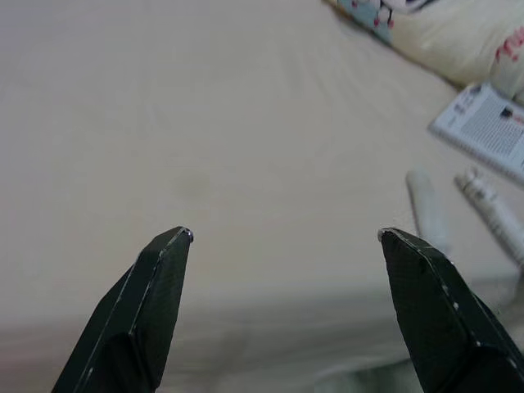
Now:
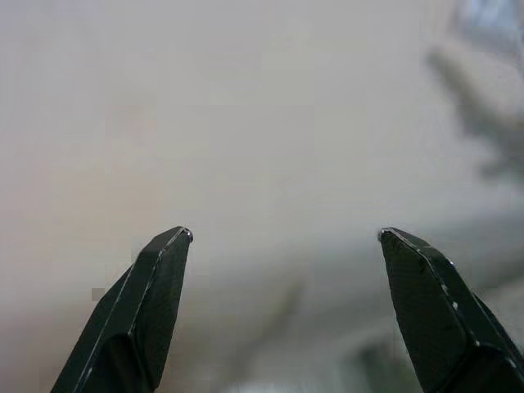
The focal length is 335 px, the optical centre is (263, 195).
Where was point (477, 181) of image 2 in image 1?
hidden
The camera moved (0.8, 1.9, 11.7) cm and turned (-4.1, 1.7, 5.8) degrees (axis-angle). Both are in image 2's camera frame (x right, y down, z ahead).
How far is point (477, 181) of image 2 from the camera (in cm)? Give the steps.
Same point in image 1: hidden, so can't triangulate
Depth by eye: about 22.9 cm
